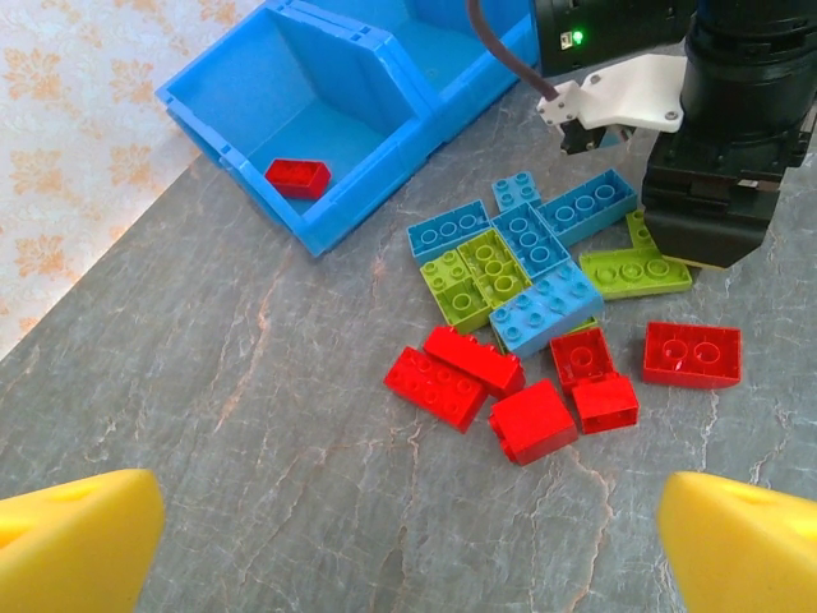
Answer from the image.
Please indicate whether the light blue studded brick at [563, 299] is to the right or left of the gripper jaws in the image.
right
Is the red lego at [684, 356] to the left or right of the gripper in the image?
right
